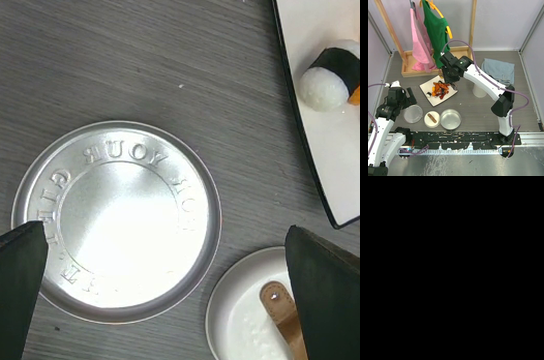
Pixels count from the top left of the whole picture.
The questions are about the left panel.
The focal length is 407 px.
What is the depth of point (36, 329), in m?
0.281
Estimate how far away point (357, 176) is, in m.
0.287
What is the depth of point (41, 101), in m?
0.262
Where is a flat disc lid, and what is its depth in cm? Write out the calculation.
Pixel: (117, 221)
Edges: (78, 128), (162, 313)
Size in the image = sqrt((162 - 78)^2 + (313 - 128)^2) = 203 px
True size: about 14.2 cm
Depth = focal length * true size / size in the image = 407 * 14.2 / 203 = 28.5 cm
